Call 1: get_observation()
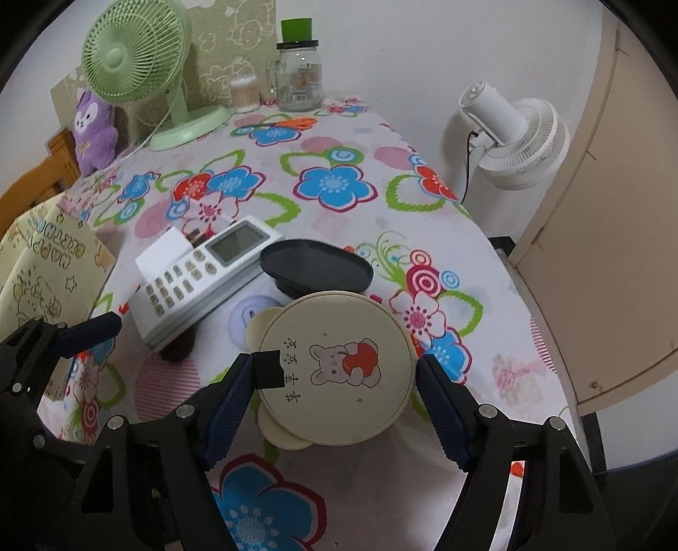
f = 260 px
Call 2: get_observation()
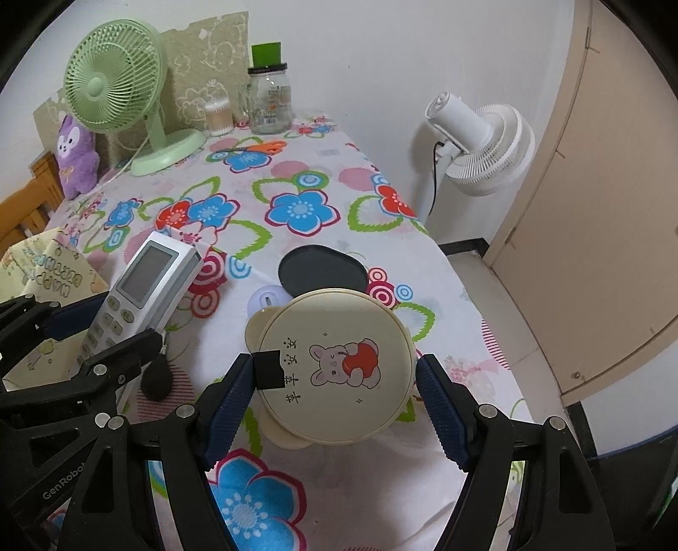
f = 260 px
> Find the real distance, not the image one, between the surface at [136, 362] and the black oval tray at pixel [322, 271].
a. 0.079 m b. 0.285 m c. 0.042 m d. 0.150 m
d
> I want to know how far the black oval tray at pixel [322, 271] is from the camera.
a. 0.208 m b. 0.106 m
a
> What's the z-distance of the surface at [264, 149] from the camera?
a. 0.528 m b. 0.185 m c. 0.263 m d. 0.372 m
d
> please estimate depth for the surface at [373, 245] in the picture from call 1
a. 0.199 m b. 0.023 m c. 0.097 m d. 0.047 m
a
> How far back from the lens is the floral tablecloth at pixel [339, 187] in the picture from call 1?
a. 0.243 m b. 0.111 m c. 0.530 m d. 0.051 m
a
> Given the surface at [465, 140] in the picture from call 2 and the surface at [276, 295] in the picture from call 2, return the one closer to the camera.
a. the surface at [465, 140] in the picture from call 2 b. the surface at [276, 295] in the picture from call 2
b
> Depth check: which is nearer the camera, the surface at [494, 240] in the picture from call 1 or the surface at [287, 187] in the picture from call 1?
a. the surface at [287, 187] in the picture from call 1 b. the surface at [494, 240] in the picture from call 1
a
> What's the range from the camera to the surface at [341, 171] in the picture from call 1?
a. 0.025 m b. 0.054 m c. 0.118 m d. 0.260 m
d
